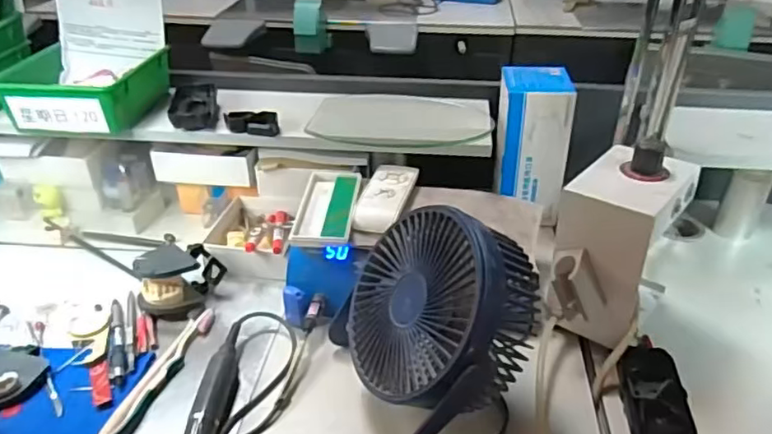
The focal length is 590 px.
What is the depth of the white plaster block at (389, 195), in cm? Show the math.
Endpoints: (400, 166), (366, 233)
Real span ~ 8.7 cm
Apparent span = sqrt((400 - 366)**2 + (233 - 166)**2) = 75 px
Depth = focal length * real span / apparent span = 590 * 8.7 / 75 = 68.4 cm
